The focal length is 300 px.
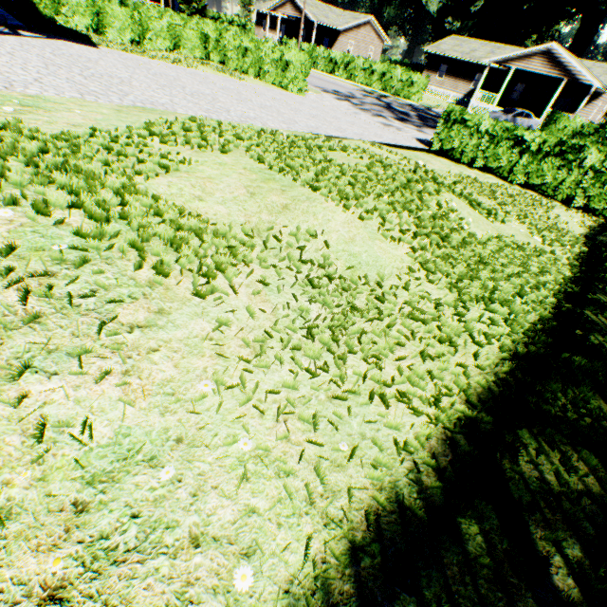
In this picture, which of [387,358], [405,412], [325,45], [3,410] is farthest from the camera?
[325,45]

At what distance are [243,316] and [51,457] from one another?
1.28 m

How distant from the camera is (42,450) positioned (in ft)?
4.73

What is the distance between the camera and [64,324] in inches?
68.2

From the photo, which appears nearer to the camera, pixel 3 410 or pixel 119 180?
pixel 3 410

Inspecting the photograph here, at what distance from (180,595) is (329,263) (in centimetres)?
244

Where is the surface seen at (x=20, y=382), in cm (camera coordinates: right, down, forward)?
(-142, 40, 153)

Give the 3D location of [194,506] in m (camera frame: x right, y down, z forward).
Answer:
(-0.52, 0.97, 1.44)

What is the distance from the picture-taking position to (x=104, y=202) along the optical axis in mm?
2107

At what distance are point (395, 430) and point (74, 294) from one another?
217cm

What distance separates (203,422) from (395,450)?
1.17 meters

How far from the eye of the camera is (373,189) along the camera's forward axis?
14.2 ft

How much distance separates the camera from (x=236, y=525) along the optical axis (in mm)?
1427

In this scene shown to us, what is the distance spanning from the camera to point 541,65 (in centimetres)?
2945

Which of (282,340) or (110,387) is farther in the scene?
(282,340)

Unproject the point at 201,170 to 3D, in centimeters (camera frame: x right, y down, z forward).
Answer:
(-118, -154, 350)

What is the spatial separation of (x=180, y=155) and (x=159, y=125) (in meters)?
1.49

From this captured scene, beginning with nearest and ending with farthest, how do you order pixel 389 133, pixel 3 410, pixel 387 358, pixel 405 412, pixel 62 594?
pixel 62 594 < pixel 3 410 < pixel 405 412 < pixel 387 358 < pixel 389 133

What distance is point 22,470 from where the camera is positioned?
54.4 inches

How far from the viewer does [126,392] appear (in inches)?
67.2

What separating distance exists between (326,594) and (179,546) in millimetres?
671

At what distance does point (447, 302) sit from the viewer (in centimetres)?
314

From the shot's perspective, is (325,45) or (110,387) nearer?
(110,387)
